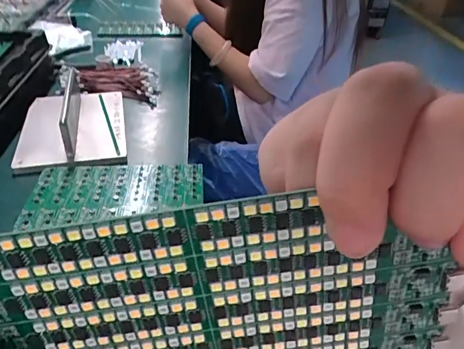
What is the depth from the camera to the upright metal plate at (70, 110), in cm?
61.2
